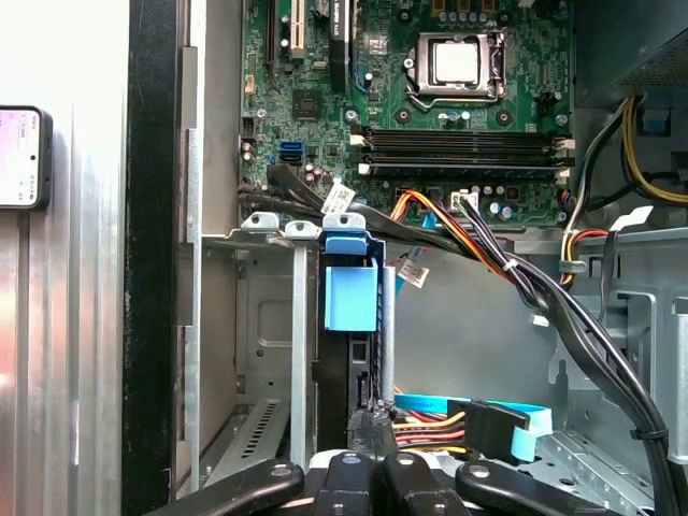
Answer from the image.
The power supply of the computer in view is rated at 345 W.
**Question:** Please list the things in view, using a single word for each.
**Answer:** Motherboard, processor, cables, case, gripper, phone

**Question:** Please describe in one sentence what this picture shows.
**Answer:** The picture shows the open interior of a desktop computer case, with a green circuit board, bundled cables and a blue plastic part, viewed from above a black gripper.

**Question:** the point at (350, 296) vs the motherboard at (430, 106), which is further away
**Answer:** the motherboard

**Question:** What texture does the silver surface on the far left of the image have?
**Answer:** Ridged, with vertical lines

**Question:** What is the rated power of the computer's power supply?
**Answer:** The power supply is rated at 345 W.

